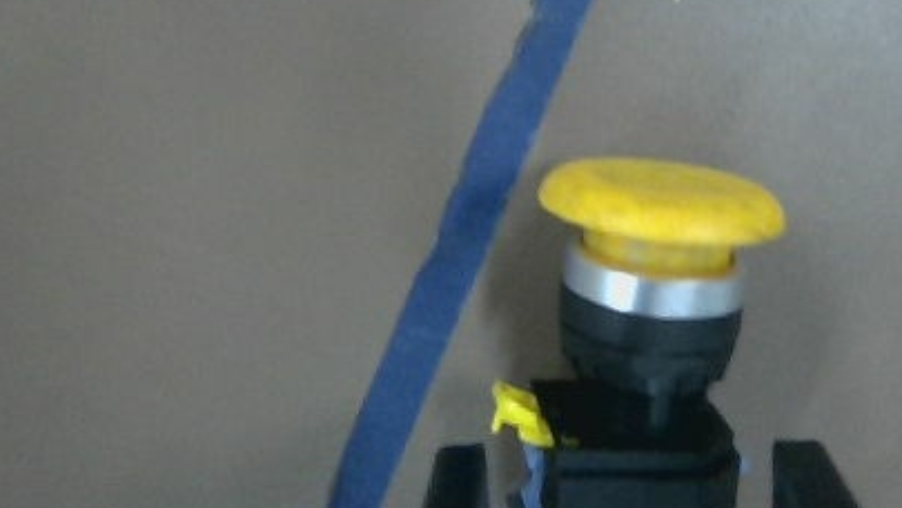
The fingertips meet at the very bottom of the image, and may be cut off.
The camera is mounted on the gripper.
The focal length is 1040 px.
To center the button at pixel (658,308) on the gripper's axis, what sideways and vertical motion is required, in mm?
=> 4 mm right, 31 mm up
